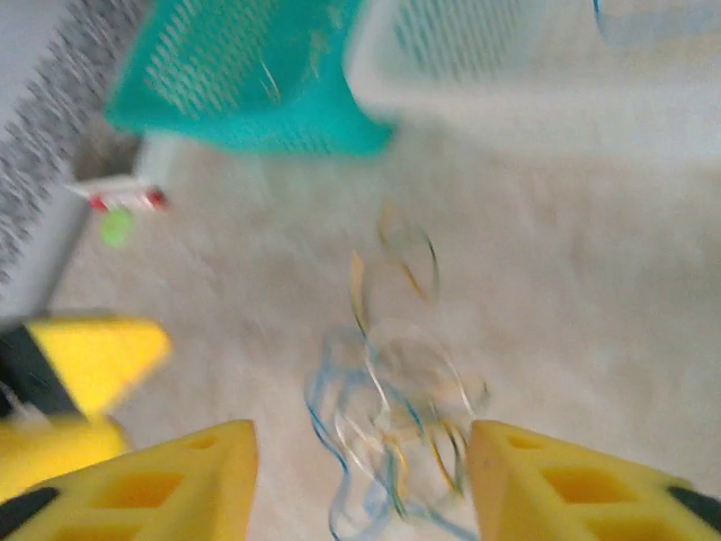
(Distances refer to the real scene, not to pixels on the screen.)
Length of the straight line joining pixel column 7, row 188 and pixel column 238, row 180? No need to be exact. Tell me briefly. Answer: ~14 in
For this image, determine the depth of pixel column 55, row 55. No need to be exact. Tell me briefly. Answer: 23 in.
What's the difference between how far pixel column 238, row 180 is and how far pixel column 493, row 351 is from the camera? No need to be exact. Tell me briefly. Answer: About 7 in further away.
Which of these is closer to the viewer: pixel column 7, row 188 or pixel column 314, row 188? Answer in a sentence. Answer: Pixel column 314, row 188 is in front.
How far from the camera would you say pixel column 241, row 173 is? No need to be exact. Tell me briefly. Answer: 16 in or so.
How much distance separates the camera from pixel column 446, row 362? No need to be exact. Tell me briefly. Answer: 10 in or so.
